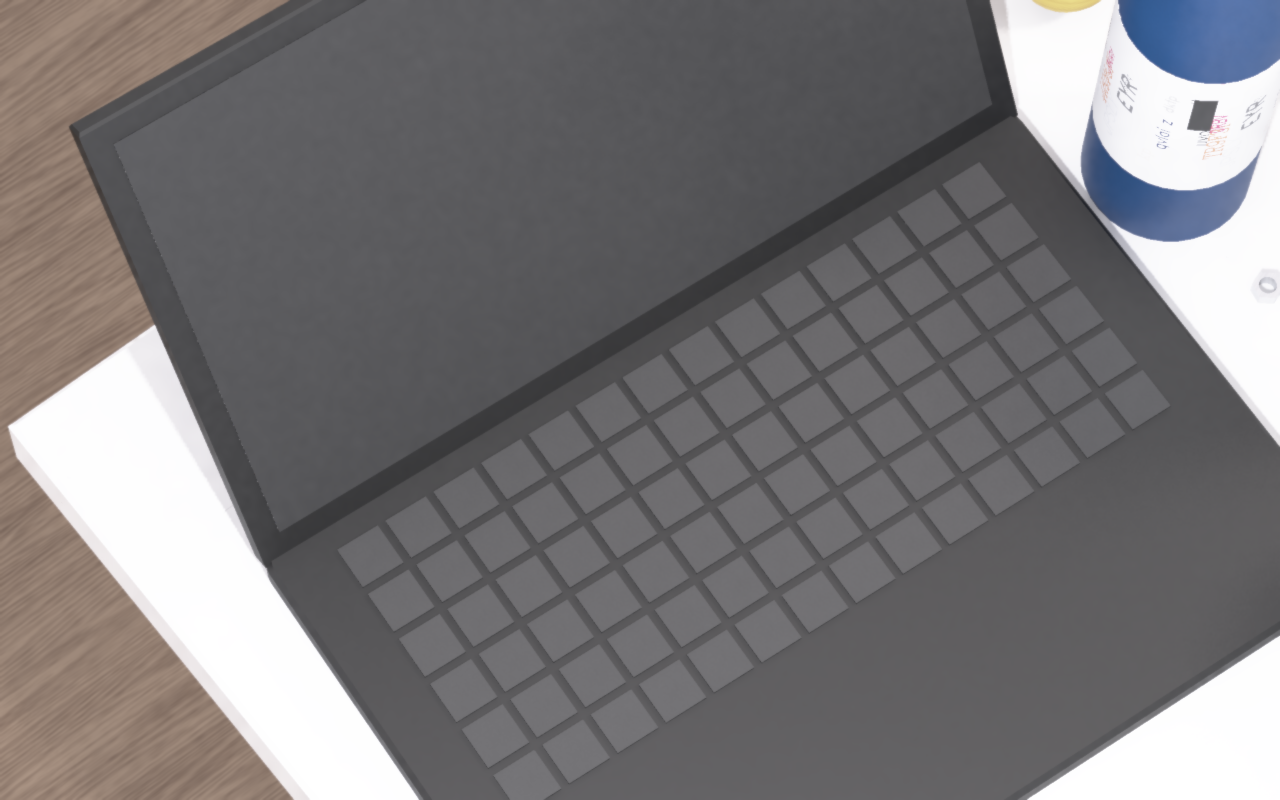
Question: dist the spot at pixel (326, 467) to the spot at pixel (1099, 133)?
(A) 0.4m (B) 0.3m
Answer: (B) 0.3m

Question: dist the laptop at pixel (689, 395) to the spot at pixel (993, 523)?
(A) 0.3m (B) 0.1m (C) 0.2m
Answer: (B) 0.1m

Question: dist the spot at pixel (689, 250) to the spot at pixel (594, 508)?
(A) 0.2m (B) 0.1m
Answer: (B) 0.1m

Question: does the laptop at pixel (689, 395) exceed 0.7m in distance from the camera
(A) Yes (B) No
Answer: (A) Yes

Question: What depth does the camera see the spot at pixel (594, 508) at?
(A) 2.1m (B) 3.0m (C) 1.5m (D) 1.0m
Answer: (C) 1.5m

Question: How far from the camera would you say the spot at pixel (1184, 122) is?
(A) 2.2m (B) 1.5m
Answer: (B) 1.5m

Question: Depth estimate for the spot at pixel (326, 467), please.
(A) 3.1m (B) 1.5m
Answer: (B) 1.5m

